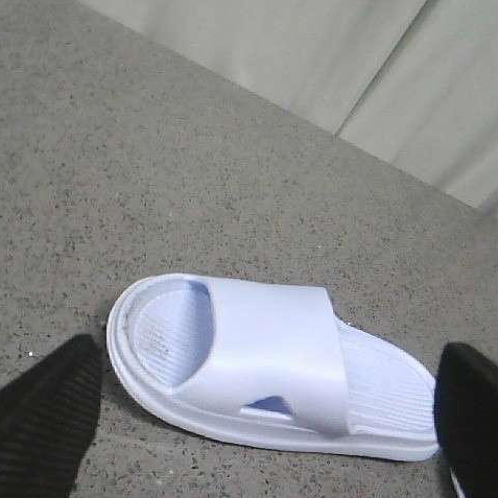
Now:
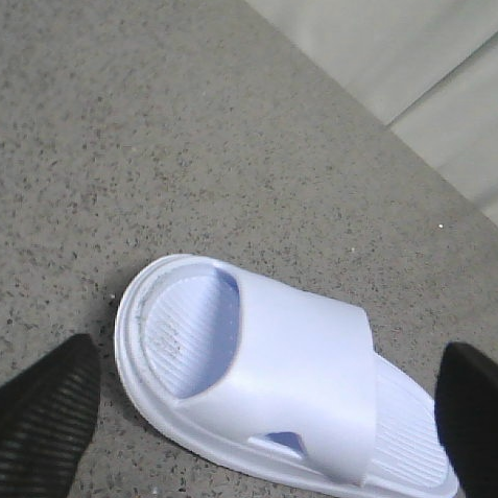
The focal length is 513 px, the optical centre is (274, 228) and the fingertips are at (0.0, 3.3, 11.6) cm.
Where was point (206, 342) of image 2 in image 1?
[191, 343]
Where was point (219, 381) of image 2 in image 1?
[203, 365]
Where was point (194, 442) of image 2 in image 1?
[195, 423]
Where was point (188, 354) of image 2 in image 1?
[177, 355]
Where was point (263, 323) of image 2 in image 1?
[234, 314]
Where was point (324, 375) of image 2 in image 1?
[293, 344]
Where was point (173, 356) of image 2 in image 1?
[163, 357]
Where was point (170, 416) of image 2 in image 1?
[168, 403]
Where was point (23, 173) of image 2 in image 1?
[8, 237]
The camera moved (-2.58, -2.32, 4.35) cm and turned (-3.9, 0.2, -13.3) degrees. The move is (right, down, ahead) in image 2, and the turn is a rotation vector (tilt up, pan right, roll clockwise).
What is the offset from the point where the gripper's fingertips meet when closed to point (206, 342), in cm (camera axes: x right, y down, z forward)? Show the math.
Same point in image 1: (191, 343)
Lens distortion: small
With the camera's turn undone = (191, 343) rotated by (3.9, -0.2, 13.3) degrees = (170, 285)
Shift in y = 285 − 342 = -57 px
Pixels from centre = 285 − 228 = 57 px
Depth = (focal length × move down − pixels from centre × move ahead) / shift = (513 × (-2.32) − 57 × 4.35) / (-57) = (-1190.16 − 247.95) / (-57) = -1438.11 / (-57) = 25.2 cm
Right of the camera = (x − centre x) × depth / focal length = (206 − 274) × 25.2 / 513 = -3.3 cm
Down from the camera = (y − centre y) × depth / focal length = (342 − 228) × 25.2 / 513 = 5.6 cm
Offset = (right, down, depth) − fingertips = (-3.3, 5.6, 25.2) − (0.0, 3.3, 11.6) = (-3.3, 2.3, 13.6) cm
If I closed now, would that point be between the fingertips? no
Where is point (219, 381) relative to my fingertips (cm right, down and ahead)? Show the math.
Same point in image 1: (203, 365)
Lens distortion: small
With the camera's turn undone = (203, 365) rotated by (3.9, -0.2, 13.3) degrees = (177, 309)
Shift in y = 309 − 381 = -72 px
Pixels from centre = 309 − 228 = 81 px
Depth = (focal length × move down − pixels from centre × move ahead) / shift = (513 × (-2.32) − 81 × 4.35) / (-72) = (-1190.16 − 352.35) / (-72) = -1542.51 / (-72) = 21.4 cm
Right of the camera = (x − centre x) × depth / focal length = (219 − 274) × 21.4 / 513 = -2.3 cm
Down from the camera = (y − centre y) × depth / focal length = (381 − 228) × 21.4 / 513 = 6.4 cm
Offset = (right, down, depth) − fingertips = (-2.3, 6.4, 21.4) − (0.0, 3.3, 11.6) = (-2.3, 3.1, 9.8) cm
If I closed now, would that point be between the fingertips? no
